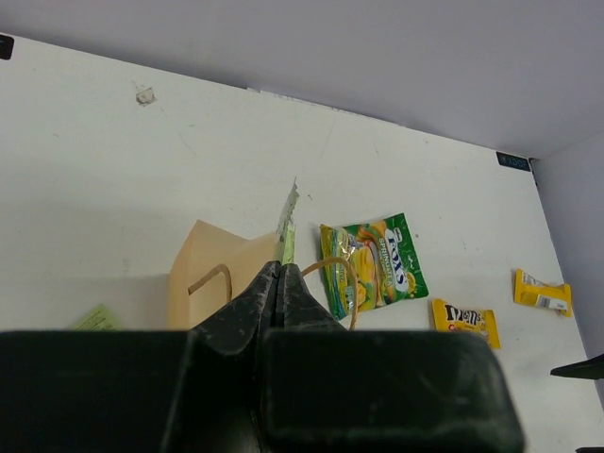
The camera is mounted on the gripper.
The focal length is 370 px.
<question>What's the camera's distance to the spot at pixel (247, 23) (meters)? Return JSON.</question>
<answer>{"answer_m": 0.471}</answer>
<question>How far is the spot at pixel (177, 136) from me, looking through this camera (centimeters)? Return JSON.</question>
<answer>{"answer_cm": 50.2}</answer>
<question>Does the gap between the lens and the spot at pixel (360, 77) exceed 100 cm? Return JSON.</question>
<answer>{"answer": false}</answer>
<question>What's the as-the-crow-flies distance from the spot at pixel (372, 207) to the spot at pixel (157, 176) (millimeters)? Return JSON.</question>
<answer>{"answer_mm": 333}</answer>
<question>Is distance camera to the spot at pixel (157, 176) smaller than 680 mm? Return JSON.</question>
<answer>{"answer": true}</answer>
